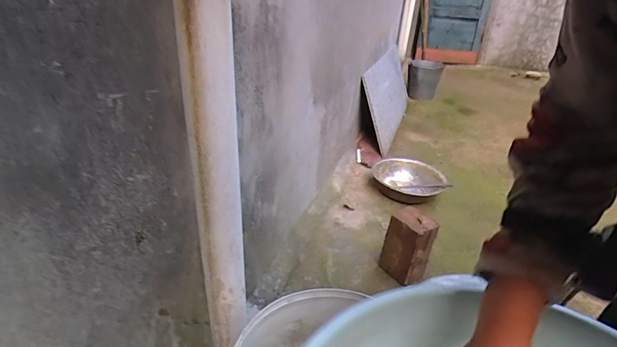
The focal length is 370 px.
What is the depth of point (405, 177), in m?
1.634
